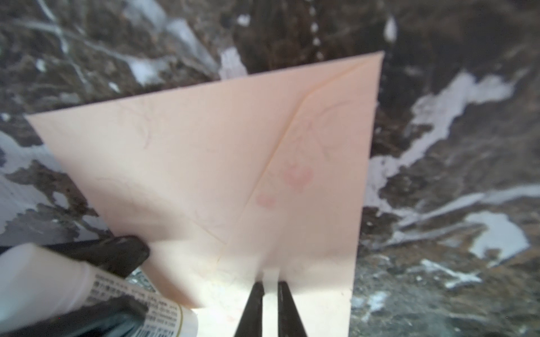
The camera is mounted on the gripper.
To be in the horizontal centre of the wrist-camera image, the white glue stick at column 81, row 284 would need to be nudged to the right.
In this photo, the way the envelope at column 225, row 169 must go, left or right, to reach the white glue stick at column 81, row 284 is left.
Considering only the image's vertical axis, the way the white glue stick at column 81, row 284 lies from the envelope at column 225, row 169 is down.
